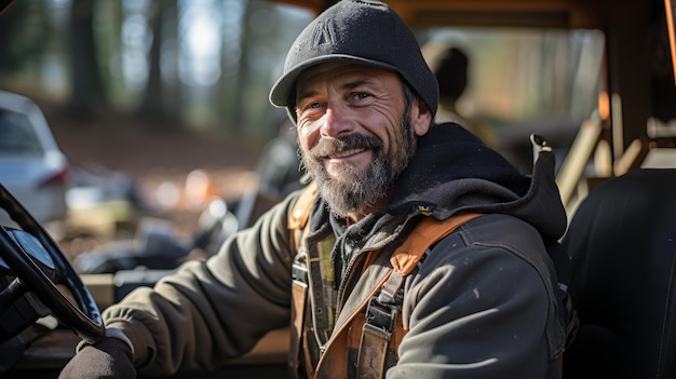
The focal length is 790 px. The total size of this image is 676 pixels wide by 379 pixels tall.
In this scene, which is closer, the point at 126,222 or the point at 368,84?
the point at 368,84

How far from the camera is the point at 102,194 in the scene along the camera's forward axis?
1123 centimetres

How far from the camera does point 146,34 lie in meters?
28.4

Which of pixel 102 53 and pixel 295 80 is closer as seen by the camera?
pixel 295 80

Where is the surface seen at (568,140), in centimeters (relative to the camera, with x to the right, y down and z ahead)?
(319, -67, 1092)

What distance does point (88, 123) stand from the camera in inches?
969

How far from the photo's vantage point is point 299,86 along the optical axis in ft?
7.75

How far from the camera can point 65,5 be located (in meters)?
23.5

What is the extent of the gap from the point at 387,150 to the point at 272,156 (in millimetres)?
4801

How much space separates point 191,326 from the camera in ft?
8.31

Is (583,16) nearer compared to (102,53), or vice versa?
(583,16)

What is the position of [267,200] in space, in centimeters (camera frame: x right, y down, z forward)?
(-36, 5, 402)

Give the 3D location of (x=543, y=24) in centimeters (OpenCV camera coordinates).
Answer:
(105, -84, 401)

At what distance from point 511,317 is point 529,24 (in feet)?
8.46

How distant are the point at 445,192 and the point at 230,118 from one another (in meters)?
34.1

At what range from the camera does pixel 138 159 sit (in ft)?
78.0

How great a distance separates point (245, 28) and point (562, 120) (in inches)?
862

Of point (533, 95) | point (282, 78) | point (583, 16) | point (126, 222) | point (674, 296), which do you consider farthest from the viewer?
point (533, 95)

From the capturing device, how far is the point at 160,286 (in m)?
2.61

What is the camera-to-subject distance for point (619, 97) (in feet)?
11.5

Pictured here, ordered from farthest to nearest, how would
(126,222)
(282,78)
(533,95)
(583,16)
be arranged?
(533,95)
(126,222)
(583,16)
(282,78)

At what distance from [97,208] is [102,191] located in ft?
4.34

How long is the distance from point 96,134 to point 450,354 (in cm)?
2377
